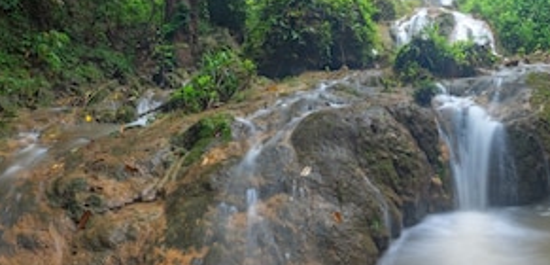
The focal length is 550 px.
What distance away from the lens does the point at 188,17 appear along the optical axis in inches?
413

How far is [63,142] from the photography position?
6.03 m

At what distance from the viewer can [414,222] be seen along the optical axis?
573 centimetres

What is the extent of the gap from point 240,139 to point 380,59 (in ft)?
22.9

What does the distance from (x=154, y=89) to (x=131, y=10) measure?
2788 mm

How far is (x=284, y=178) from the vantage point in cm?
512

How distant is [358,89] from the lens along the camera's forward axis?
26.8 feet

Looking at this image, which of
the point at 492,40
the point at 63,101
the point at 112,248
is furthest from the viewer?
the point at 492,40

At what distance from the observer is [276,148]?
18.0 ft

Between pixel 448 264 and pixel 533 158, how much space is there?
2294mm

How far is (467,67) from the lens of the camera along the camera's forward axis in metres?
9.75

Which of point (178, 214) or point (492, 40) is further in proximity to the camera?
point (492, 40)

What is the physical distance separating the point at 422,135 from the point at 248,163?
2252 mm

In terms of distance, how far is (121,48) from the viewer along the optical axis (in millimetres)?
11016

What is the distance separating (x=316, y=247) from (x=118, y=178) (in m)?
1.85

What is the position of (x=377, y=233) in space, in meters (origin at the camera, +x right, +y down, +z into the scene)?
(0.96, 0.93, 5.07)

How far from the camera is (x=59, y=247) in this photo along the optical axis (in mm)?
4352

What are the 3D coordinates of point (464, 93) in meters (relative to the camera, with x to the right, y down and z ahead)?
(2.84, -0.58, 7.90)

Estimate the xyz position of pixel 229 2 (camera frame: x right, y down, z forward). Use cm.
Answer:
(-103, -310, 1325)

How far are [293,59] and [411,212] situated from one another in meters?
6.04

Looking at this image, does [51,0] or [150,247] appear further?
[51,0]

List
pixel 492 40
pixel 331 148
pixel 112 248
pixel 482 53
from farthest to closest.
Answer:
pixel 492 40 > pixel 482 53 > pixel 331 148 > pixel 112 248

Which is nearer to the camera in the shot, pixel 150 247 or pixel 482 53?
pixel 150 247
